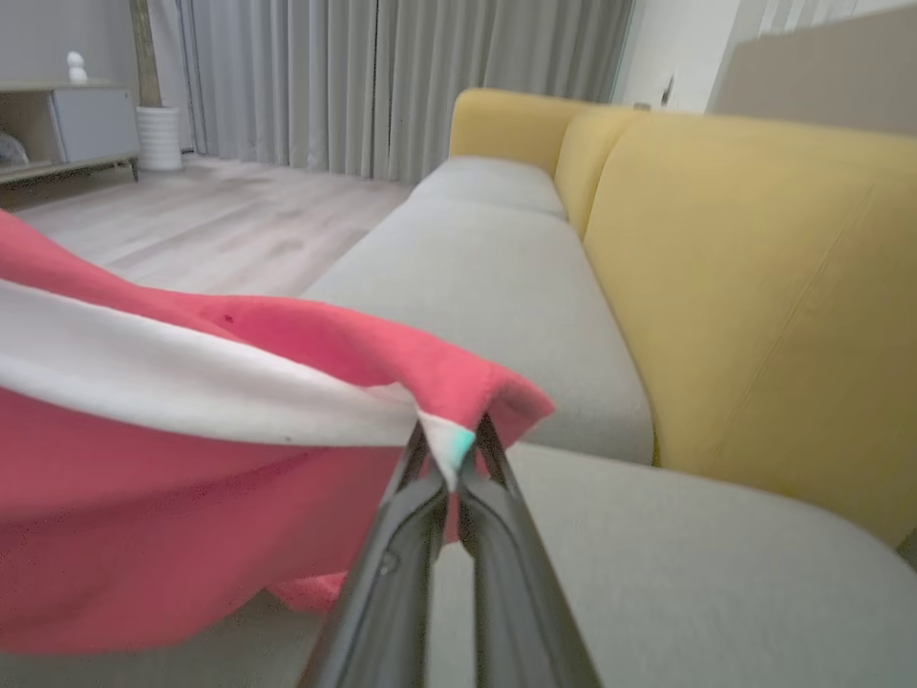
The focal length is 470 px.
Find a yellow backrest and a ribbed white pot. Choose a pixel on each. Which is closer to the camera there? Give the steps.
Yellow backrest: at (826, 259), depth ≈ 43.0 cm
Ribbed white pot: at (160, 159), depth ≈ 286.5 cm
Comparison: 43.0 < 286.5
Closer: yellow backrest
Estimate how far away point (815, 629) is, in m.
0.32
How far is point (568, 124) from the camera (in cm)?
236.9
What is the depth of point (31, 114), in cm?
206.4
